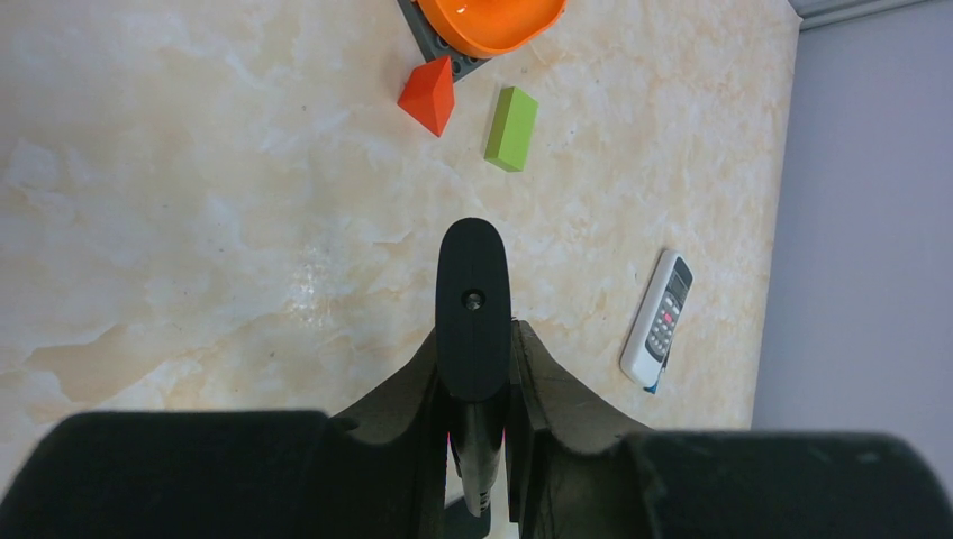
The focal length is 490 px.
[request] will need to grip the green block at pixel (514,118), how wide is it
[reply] 1.1 in
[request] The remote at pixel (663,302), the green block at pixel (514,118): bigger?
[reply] The remote
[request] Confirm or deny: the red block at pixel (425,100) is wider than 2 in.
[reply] No
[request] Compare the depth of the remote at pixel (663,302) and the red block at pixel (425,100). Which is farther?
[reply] The remote
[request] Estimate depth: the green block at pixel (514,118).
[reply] 12.6 in
